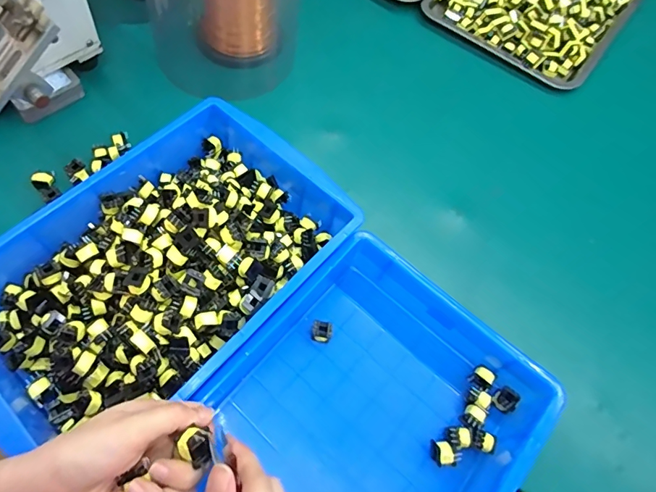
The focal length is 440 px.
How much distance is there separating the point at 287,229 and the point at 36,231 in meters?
0.251

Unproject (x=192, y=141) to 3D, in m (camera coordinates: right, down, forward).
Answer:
(-0.163, -0.126, 0.505)

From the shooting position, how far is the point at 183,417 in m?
0.289

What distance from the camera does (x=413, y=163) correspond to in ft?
1.986

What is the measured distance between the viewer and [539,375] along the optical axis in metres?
0.438

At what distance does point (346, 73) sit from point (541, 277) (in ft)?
1.221

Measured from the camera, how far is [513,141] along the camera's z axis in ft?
2.053

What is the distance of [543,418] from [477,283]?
6.79 inches

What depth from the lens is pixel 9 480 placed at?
245mm

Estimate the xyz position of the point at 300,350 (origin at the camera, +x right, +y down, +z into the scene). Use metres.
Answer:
(-0.031, 0.108, 0.464)

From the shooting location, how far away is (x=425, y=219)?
58.3 centimetres

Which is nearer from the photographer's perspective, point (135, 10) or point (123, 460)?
point (123, 460)

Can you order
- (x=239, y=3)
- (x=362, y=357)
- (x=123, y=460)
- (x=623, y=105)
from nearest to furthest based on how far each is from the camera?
(x=123, y=460) < (x=362, y=357) < (x=239, y=3) < (x=623, y=105)

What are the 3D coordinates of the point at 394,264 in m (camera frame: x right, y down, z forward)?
(0.068, 0.019, 0.474)

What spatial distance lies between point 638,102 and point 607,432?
0.508 metres

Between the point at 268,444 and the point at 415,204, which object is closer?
the point at 268,444

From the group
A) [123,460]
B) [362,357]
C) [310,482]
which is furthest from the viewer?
[362,357]

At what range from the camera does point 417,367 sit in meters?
0.484

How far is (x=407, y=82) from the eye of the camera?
637 mm

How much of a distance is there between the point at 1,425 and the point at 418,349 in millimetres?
398

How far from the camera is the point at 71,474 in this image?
0.248m

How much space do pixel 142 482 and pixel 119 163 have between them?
0.993 feet

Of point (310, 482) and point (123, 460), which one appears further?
point (310, 482)
